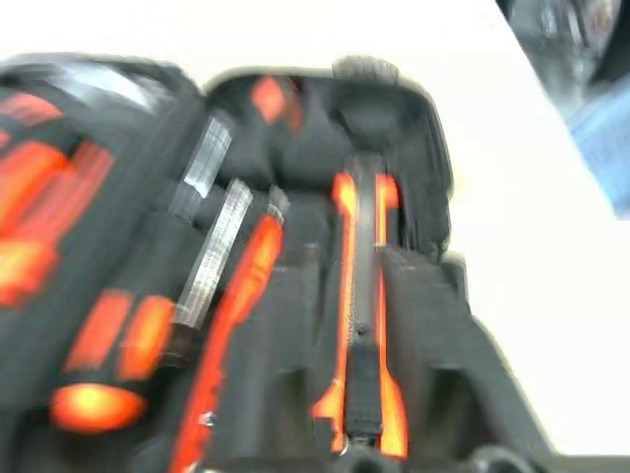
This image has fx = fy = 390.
The depth of pixel 372,25 exceeds that of pixel 33,279 by two hundred twenty-two millimetres.
The depth of pixel 196,277 exceeds that of pixel 449,315 by eighty-seven millimetres.
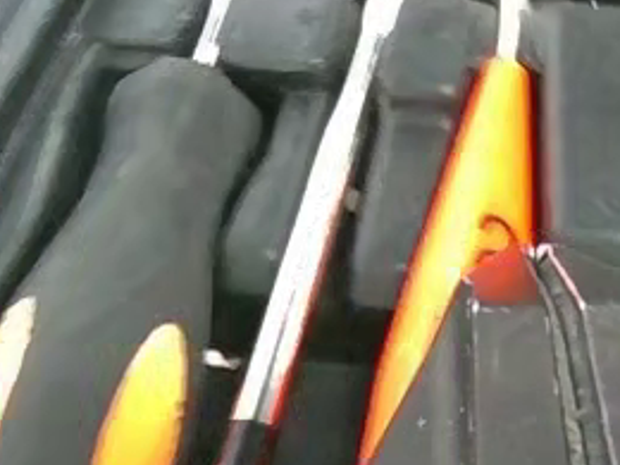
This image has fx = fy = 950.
The depth of pixel 199,146 exceeds that of pixel 265,456 by twenty-one millimetres.
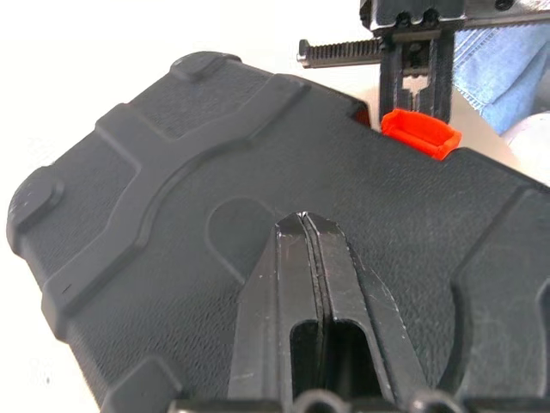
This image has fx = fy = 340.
The depth of pixel 64,203 exceeds that of pixel 47,312 by twenty-two millimetres.
